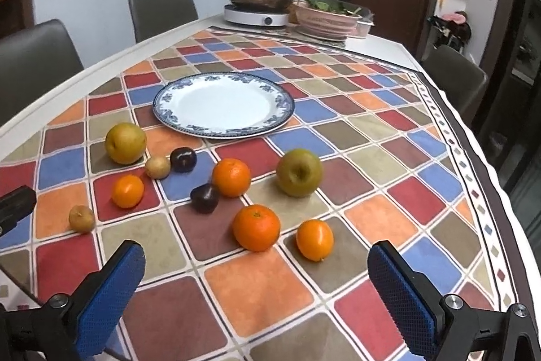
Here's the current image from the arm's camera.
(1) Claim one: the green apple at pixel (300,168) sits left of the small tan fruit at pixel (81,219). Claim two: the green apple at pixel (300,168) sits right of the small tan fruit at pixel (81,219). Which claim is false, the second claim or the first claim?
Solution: The first claim.
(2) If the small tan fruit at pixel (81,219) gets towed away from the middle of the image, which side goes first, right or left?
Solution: Left.
